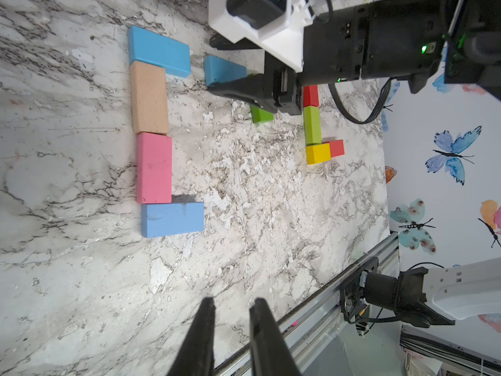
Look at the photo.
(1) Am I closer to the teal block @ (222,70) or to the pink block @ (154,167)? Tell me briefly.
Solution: The pink block is closer.
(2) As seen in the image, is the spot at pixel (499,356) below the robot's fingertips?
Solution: Yes.
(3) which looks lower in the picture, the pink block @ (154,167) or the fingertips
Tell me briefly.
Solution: The fingertips are lower in the picture.
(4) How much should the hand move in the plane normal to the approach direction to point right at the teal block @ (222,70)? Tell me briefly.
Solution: You'd move 1.0 cm left and 7.5 cm up.
